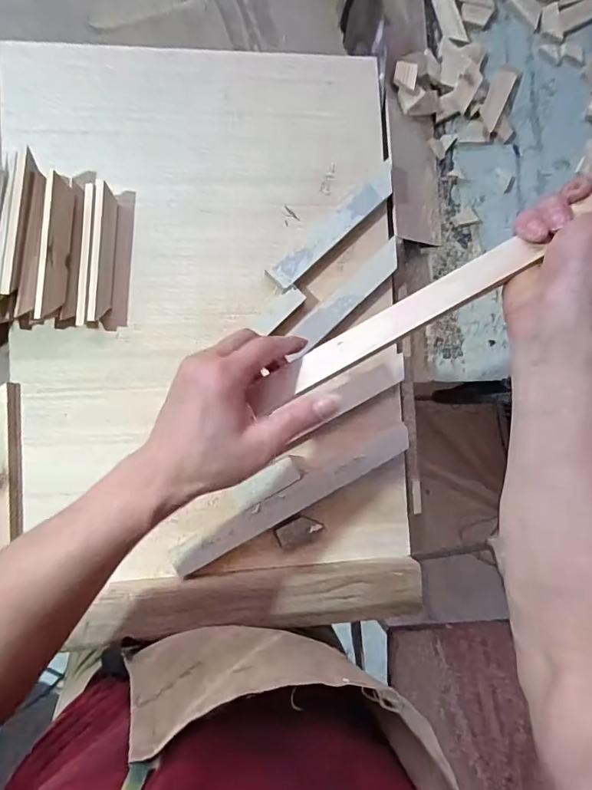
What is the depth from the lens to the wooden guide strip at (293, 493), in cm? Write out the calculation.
Edges: (173, 564), (406, 428)
Real span across the view ~ 29.6 cm
Apparent span = sqrt((406 - 173)**2 + (564 - 428)**2) = 270 px
Focal length ~ 460 px
Depth = focal length * real span / apparent span = 460 * 29.6 / 270 = 50.4 cm
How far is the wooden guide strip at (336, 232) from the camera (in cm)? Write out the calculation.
Edges: (274, 282), (391, 173)
Real span across the view ~ 18.3 cm
Apparent span = sqrt((391 - 274)**2 + (282 - 173)**2) = 160 px
Depth = focal length * real span / apparent span = 460 * 18.3 / 160 = 52.6 cm
